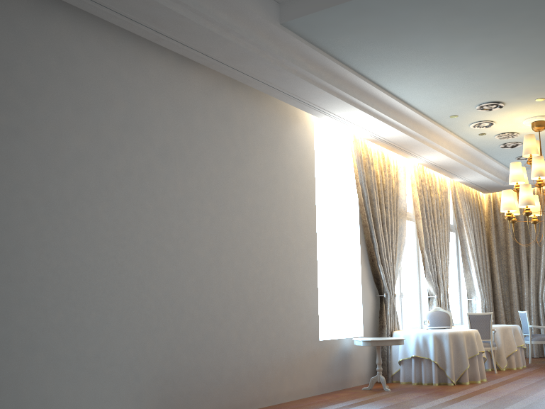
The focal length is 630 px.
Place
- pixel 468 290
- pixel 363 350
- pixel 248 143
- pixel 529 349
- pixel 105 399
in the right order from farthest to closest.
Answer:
pixel 468 290 > pixel 529 349 > pixel 363 350 > pixel 248 143 > pixel 105 399

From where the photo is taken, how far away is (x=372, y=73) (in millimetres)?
8380

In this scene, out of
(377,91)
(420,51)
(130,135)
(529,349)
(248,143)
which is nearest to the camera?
(130,135)

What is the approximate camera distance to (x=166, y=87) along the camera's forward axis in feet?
23.6

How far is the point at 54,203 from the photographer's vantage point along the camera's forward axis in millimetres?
5821

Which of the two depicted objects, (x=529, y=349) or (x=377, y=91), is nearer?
(x=377, y=91)

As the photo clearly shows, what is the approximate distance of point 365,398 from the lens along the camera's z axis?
8459 millimetres

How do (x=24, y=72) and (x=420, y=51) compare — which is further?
(x=420, y=51)

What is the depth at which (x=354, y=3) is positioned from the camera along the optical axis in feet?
21.3

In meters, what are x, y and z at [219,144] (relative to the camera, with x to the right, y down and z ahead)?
(-0.65, -0.73, 7.81)

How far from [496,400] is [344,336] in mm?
3060

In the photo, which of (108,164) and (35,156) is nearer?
(35,156)

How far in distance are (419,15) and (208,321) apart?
414 cm

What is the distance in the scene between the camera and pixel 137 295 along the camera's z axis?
6482 millimetres

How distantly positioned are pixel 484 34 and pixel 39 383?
593cm

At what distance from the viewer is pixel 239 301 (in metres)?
7.78

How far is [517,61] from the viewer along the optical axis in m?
8.00

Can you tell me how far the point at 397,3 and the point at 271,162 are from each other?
9.66ft

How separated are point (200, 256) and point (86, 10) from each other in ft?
9.47

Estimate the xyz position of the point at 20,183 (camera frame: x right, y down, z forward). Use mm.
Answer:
(-2185, -183, 5572)

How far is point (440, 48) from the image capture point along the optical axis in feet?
24.9

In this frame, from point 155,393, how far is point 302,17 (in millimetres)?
4261

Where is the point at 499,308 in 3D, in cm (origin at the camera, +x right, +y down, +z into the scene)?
(554, 254, 1508)
